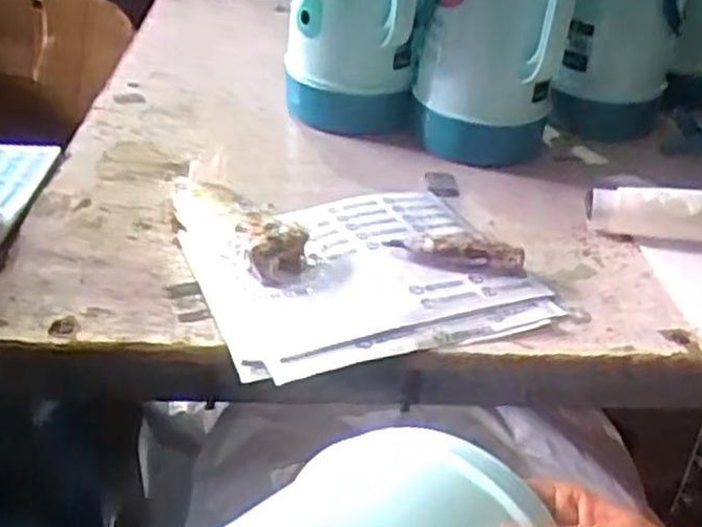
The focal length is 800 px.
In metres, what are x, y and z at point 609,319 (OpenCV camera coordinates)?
(0.213, 0.046, 0.649)

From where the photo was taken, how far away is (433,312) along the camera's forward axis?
0.622m

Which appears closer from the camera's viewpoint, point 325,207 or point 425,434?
point 425,434

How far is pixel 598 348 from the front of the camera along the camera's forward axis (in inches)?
24.17

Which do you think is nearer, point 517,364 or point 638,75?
point 517,364

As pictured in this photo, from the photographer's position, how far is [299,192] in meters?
0.832

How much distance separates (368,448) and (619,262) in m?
0.433

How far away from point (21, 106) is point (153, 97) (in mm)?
461

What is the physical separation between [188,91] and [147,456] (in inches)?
19.64

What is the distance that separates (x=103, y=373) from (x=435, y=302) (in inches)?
10.00

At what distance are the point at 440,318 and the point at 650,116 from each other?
545 mm

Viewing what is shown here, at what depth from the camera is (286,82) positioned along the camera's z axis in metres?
0.972

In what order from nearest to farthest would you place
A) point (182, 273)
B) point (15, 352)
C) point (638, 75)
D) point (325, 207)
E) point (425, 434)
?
1. point (425, 434)
2. point (15, 352)
3. point (182, 273)
4. point (325, 207)
5. point (638, 75)

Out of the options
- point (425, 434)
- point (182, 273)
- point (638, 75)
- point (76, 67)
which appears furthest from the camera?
point (76, 67)

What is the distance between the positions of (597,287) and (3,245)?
49.8 cm

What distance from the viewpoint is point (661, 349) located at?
0.620 metres

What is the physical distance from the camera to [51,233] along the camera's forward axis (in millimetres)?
686

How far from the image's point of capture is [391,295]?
24.83 inches

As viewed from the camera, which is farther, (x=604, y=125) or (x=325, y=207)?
(x=604, y=125)

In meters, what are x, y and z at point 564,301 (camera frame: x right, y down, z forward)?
(0.179, 0.032, 0.665)

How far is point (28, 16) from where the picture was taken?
1194mm

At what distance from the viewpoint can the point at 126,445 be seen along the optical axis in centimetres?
116.7

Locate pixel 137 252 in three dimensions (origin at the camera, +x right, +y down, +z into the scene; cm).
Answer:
(-17.8, -0.9, 68.1)
